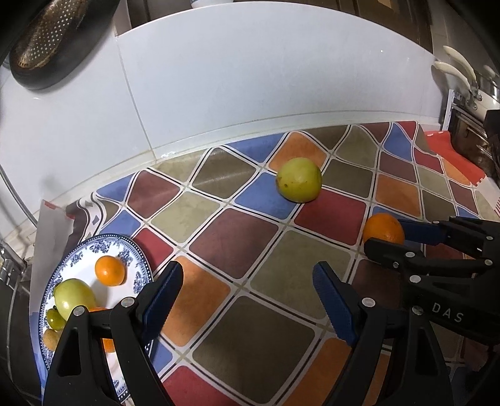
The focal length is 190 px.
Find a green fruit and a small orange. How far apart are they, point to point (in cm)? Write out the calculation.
Green fruit: pixel (299, 178), depth: about 18.1 cm
Small orange: pixel (110, 269), depth: about 14.5 cm
Offset across the image: about 20.4 cm
Depth offset = 18.1 - 14.5 = 3.6 cm
Distance = sqrt(offset across the image^2 + depth offset^2) = sqrt(20.4^2 + 3.6^2) = 20.7 cm
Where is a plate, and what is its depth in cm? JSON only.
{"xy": [91, 253], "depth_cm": 18.4}
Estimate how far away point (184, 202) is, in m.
0.237
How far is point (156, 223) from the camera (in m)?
0.216
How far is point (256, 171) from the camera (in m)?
0.256
